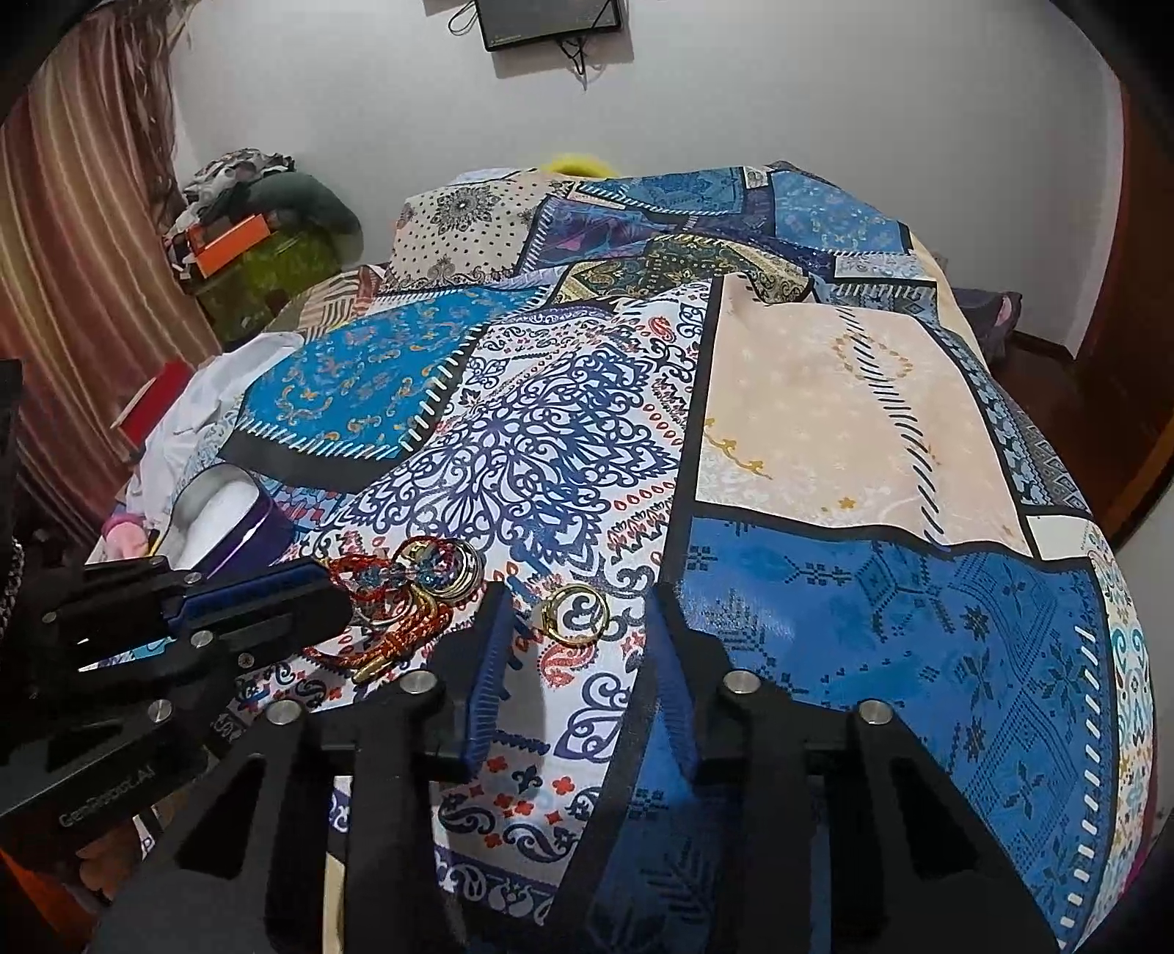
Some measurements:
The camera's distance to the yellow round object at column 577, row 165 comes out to 115.5 cm.
